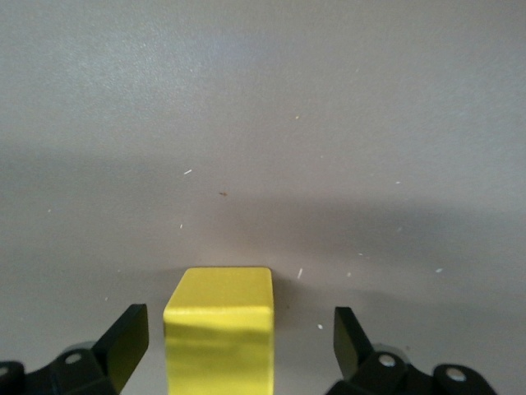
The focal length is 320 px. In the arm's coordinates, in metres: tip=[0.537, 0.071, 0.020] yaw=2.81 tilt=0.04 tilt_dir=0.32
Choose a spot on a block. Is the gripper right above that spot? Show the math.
Block: at (219, 330)
Where the gripper would land: (244, 314)
Offset right in the image ≈ -0.009 m
Offset up in the image ≈ 0.003 m
Image right, in the arm's axes = (cos(yaw), sin(yaw)) = (cos(2.81), sin(2.81)) = (-0.946, 0.326)
Image up, in the arm's axes = (-sin(yaw), cos(yaw)) = (-0.326, -0.946)
Move = offset right × image right + offset up × image up = -0.009 × (-0.946, 0.326) + 0.003 × (-0.326, -0.946) = (0.008, -0.006) m
Goal = tip + move = (0.537, 0.071) + (0.008, -0.006) = (0.545, 0.065) m
Length of the move = √(0.008² + (-0.006)²) = 0.010 m
Lined up (within 0.02 m)? 0.010 < 0.02, so yes
